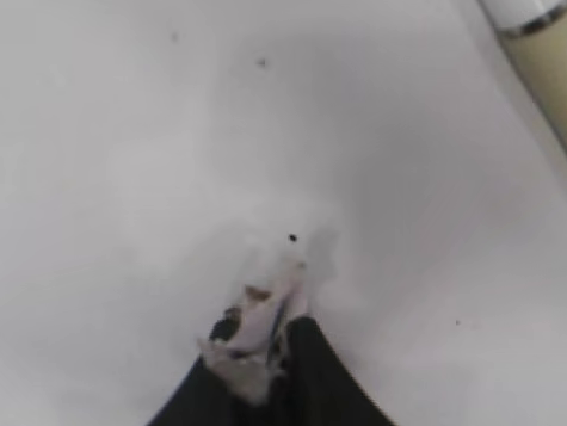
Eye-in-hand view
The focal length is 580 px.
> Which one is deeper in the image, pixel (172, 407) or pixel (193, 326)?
pixel (193, 326)
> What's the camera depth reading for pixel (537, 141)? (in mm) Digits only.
105
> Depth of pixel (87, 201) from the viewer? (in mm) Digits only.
109
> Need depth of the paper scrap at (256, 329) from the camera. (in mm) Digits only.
103
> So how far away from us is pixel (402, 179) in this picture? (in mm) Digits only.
108
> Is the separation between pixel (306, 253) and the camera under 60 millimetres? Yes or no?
no
